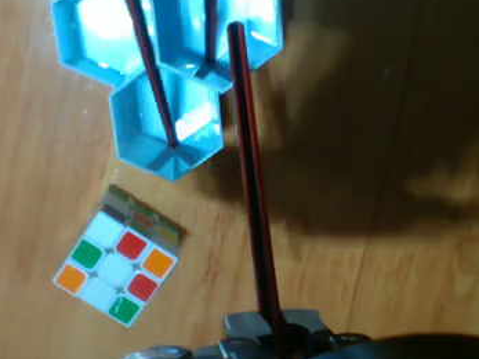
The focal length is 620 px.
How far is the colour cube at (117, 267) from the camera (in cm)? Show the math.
True span ≈ 6.9 cm
Endpoints: (94, 305), (152, 211)
Span in the image = sqrt((152 - 94)^2 + (305 - 211)^2) = 110 px
Distance = focal length * true span / span in the image = 620 * 6.9 / 110 = 38.9 cm
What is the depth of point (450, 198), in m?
0.41
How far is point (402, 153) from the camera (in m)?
0.40
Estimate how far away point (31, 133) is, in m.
0.40
